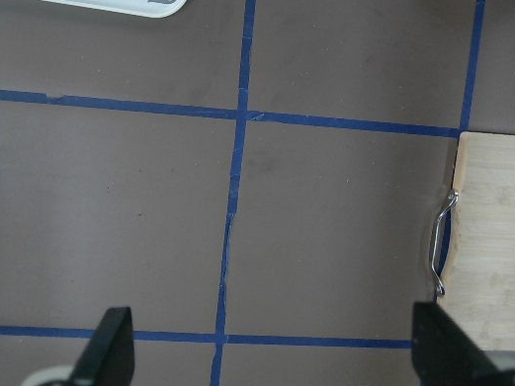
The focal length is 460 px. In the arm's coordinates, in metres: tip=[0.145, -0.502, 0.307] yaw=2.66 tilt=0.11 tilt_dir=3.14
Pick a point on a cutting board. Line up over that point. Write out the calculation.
Cutting board: at (495, 276)
Spot straight below the gripper: (218, 188)
Gap right in the picture ≈ 0.297 m
Gap up in the picture ≈ -0.109 m
Picture right, in the arm's axes = (cos(yaw), sin(yaw)) = (cos(2.66), sin(2.66)) = (-0.886, 0.463)
Picture up, in the arm's axes = (-sin(yaw), cos(yaw)) = (-0.463, -0.886)
Move = gap right * picture right + gap up * picture up = 0.297 * (-0.886, 0.463) + (-0.109) * (-0.463, -0.886) = (-0.213, 0.234) m
Goal = tip + move = (0.145, -0.502) + (-0.213, 0.234) = (-0.068, -0.268) m
Distance to move = sqrt((-0.213)^2 + 0.234^2) = 0.316 m
Lined up already (within 0.02 m)? 0.316 >= 0.02, so no
